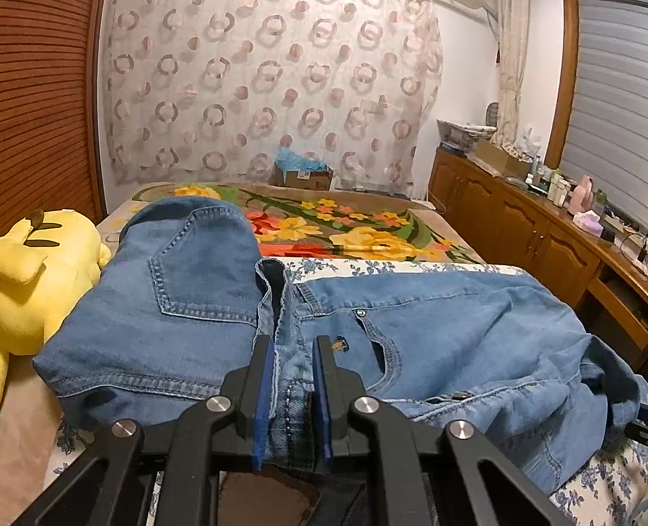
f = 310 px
Input: Is pixel (357, 394) more in the foreground than pixel (405, 460)?
Options: Yes | No
Output: No
Input: Work out how far pixel (159, 236) is from the camera's viewpoint.
Options: 145 millimetres | 38 millimetres | 283 millimetres | 74 millimetres
Output: 283 millimetres
Input: Along the viewing direction, how far away is pixel (27, 296)?
Options: 31 millimetres | 148 millimetres | 322 millimetres | 68 millimetres
Output: 322 millimetres
